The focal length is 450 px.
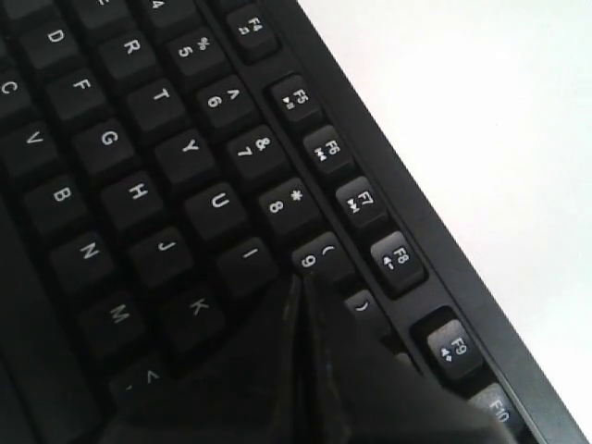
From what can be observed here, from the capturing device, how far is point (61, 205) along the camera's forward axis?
131mm

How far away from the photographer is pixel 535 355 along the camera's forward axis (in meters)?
0.152

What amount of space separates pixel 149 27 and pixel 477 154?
121 millimetres

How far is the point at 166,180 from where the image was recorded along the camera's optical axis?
134mm

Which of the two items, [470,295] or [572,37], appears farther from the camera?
[572,37]

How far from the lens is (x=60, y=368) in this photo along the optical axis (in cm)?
12.1

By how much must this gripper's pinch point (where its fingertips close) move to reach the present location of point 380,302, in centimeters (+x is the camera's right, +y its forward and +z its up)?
(2.3, 1.0, 0.6)

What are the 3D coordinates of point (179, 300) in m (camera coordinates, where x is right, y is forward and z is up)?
(-0.032, 0.126, -0.027)

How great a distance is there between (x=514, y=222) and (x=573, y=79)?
6.5 centimetres

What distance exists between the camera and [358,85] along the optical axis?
0.171 m

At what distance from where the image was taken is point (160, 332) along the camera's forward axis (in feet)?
0.409

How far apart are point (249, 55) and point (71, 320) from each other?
94 mm

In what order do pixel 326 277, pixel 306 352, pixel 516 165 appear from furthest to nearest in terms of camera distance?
pixel 516 165
pixel 326 277
pixel 306 352

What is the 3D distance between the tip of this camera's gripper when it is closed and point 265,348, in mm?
43

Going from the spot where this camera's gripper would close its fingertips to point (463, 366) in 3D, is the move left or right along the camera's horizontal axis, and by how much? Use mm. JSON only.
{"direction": "right", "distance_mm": 45}

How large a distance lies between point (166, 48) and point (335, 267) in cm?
8.6

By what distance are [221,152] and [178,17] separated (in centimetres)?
4.7

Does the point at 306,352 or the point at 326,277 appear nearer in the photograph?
the point at 306,352

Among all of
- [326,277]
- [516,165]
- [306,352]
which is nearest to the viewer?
[306,352]

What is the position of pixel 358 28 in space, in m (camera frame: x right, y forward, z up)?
(0.024, 0.176, 0.067)

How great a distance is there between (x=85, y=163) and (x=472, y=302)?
11.9 cm

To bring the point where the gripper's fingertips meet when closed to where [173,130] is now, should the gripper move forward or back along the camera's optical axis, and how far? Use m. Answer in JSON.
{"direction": "forward", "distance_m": 0.020}

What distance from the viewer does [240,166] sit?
13.6cm

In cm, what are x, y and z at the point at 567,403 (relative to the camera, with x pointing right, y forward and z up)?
(8.9, 14.9, -6.5)

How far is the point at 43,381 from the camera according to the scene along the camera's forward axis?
0.394 feet

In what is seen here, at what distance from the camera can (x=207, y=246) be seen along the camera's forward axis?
13.0 cm

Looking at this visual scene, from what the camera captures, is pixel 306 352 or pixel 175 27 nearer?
pixel 306 352
